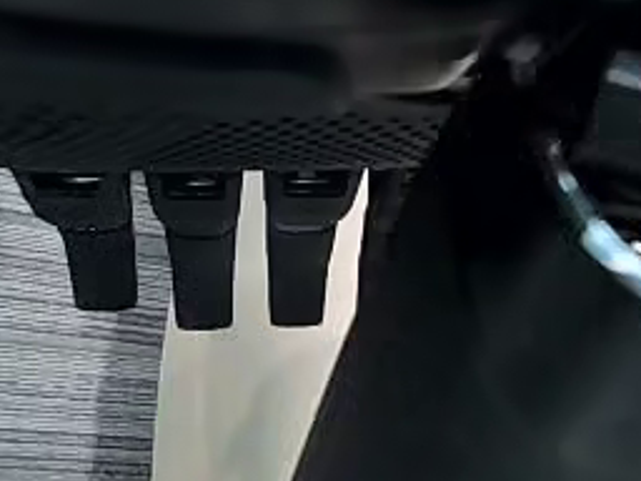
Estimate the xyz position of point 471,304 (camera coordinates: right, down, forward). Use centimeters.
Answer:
(1.3, 0.5, 6.4)

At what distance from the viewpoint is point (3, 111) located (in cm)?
7.2

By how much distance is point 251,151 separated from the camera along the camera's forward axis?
0.292ft

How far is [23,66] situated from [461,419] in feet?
0.155

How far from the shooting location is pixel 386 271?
0.076 m

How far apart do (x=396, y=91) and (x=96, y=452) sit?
0.598 metres

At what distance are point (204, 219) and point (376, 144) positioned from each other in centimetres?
5.2

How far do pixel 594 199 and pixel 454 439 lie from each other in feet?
0.076

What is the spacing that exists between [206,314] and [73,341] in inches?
20.03

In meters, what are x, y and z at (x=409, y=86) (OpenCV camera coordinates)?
(0.009, -0.015, 0.075)

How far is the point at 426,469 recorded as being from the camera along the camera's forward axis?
0.068 m

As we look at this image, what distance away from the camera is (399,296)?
7.3cm

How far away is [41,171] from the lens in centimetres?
10.6

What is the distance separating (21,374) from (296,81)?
59.5cm

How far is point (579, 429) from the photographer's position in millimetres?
59

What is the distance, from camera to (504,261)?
0.062 metres

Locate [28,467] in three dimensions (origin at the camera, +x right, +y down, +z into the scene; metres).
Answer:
(-0.232, 0.180, 0.589)

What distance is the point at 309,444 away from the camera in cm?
8.7
